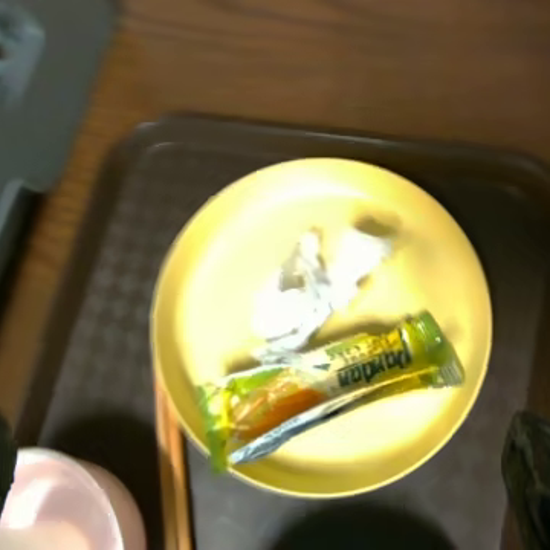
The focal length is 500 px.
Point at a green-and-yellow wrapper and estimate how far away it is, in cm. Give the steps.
Pixel: (333, 381)
Opposite edges: (191, 435), (447, 339)
Size in the image = sqrt((447 - 191)^2 + (435 - 339)^2) = 273 px
True size ≈ 14.8 cm
Distance from the camera = focal length * true size / size in the image = 500 * 14.8 / 273 = 27.1 cm
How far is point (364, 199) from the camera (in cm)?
28.2
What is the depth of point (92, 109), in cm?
37.9
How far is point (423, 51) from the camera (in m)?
0.314
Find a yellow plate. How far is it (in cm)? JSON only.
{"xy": [225, 262], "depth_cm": 29.8}
